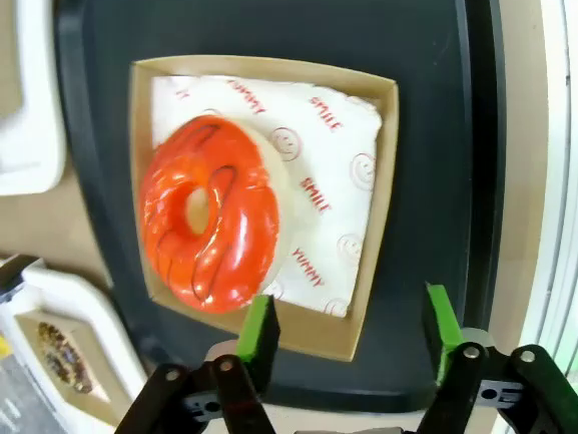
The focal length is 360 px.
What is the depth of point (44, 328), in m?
0.287
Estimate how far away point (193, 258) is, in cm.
15.4
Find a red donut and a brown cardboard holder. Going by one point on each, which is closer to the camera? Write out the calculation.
Red donut: at (214, 269), depth: about 15.1 cm
Brown cardboard holder: at (313, 333), depth: about 20.6 cm
Comparison: 15.1 < 20.6
Closer to the camera: red donut
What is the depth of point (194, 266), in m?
0.154
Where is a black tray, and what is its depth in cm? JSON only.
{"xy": [388, 15], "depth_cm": 16.1}
